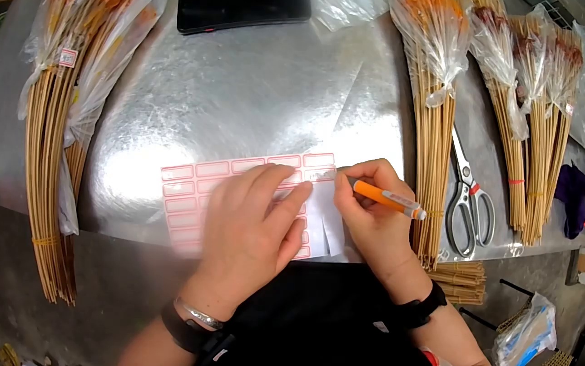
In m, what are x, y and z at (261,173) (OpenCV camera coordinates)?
(-0.031, -0.009, 0.272)

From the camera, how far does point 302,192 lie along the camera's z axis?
0.289 metres

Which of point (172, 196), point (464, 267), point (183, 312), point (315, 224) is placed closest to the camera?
point (183, 312)

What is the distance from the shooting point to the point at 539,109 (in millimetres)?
297

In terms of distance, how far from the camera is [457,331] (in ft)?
0.818

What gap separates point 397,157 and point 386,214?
0.107m

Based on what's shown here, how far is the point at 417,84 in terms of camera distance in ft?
0.991

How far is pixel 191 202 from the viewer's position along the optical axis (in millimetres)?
285

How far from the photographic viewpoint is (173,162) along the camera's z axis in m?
0.282

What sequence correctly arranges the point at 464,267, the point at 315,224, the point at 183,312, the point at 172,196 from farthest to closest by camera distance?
the point at 464,267, the point at 315,224, the point at 172,196, the point at 183,312

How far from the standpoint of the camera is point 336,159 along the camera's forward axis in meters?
0.316

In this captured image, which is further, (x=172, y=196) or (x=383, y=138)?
(x=383, y=138)

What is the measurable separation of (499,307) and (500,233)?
1.305 metres

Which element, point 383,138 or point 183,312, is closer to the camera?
point 183,312

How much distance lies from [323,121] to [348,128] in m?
0.031

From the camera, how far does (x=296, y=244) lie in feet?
0.953

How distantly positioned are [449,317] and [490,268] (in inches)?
47.82

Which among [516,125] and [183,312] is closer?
[183,312]

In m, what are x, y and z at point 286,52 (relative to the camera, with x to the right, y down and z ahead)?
(-0.012, -0.156, 0.310)

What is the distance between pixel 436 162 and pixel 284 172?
0.585ft

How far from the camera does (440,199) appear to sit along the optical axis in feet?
0.980

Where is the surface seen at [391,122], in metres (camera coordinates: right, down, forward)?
(0.122, -0.077, 0.326)

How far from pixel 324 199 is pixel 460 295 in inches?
29.24
